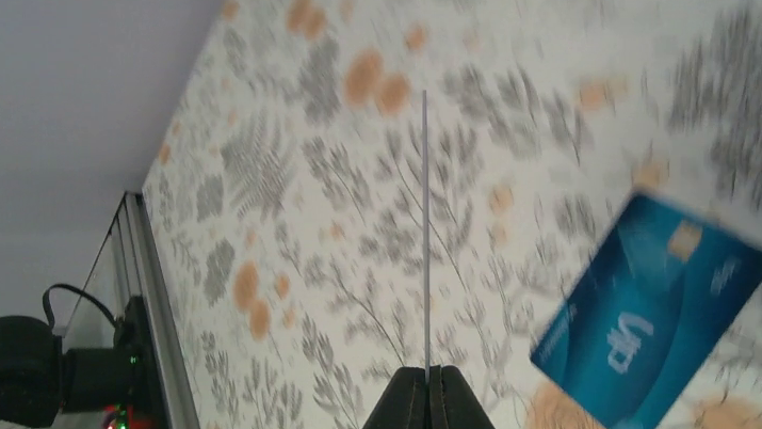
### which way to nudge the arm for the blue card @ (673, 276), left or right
It's right for the blue card.

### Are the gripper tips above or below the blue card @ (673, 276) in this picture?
In the picture, the gripper tips are below the blue card @ (673, 276).

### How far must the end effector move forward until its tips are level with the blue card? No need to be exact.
Approx. 3 inches.

